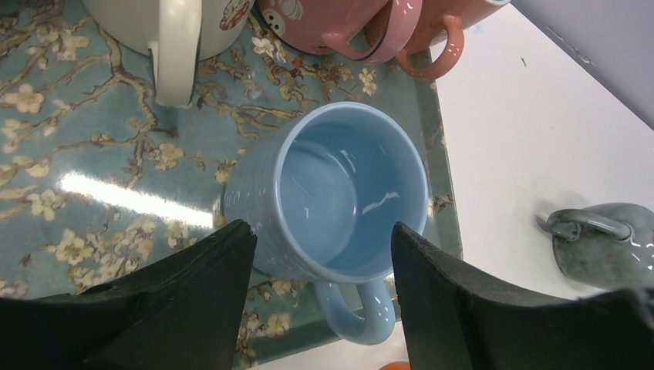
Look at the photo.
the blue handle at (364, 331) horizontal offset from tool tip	right: 1 inch
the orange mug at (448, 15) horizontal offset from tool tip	right: 3 inches
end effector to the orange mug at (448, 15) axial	6 inches
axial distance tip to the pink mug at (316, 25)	6 inches
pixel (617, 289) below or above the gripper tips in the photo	below
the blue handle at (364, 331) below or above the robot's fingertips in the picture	below
